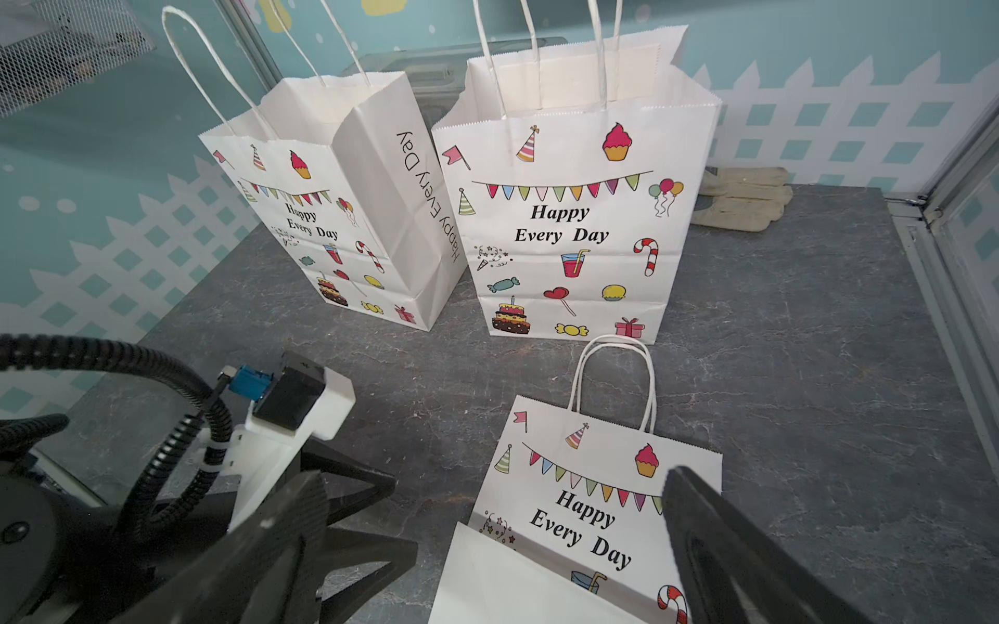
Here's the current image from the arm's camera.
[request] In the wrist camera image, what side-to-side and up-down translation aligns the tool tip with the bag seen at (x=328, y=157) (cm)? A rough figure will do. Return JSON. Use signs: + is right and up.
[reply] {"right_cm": -15, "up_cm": 6}
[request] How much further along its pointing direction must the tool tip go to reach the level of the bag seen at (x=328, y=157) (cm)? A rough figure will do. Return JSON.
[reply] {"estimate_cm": 28}
